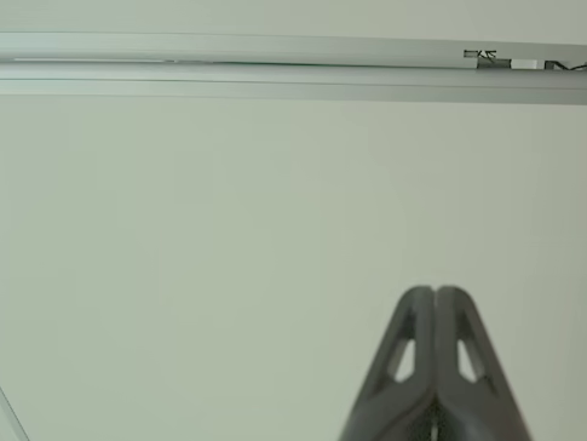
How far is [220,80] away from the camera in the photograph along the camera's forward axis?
0.74 meters

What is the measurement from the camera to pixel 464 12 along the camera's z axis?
62.9 centimetres

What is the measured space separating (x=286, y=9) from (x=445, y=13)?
171 millimetres

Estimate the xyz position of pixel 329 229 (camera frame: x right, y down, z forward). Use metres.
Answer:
(0.049, 0.010, 0.806)

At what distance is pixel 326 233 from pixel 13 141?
397mm

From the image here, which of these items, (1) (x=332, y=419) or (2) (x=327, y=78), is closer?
(2) (x=327, y=78)

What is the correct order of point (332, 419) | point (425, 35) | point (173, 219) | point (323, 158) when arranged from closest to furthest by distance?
point (425, 35)
point (323, 158)
point (173, 219)
point (332, 419)

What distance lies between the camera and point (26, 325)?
1.02 metres

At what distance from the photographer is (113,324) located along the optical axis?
979mm

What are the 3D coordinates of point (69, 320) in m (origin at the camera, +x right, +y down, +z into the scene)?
(-0.329, 0.152, 0.994)

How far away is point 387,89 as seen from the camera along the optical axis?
2.265 feet

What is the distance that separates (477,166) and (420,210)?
95mm

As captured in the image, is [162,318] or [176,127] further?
[162,318]

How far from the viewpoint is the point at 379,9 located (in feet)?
2.14

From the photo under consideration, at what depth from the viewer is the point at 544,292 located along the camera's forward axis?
0.78 m

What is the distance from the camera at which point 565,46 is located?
618mm

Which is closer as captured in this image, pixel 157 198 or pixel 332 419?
pixel 157 198

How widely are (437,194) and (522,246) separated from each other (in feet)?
0.45

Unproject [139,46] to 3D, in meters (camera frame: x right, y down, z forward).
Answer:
(-0.165, -0.194, 0.746)

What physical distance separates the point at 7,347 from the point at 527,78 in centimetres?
88.9

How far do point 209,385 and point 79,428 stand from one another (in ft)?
0.92

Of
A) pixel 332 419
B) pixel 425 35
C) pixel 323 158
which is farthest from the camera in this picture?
pixel 332 419

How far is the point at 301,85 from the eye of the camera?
0.72m
